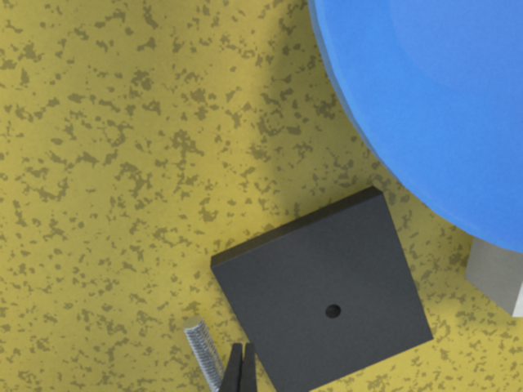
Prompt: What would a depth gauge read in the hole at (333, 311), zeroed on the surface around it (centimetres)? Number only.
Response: 0.6

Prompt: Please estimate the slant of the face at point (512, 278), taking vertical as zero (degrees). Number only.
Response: 0

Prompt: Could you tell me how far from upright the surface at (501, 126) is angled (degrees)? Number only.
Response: 47

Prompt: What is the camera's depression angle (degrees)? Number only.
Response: 73

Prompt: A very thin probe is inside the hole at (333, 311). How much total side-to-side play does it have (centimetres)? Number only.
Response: 0.7

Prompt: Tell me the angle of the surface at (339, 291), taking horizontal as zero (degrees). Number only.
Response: 0

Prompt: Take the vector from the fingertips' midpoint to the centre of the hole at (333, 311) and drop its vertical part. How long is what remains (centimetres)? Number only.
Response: 4.1

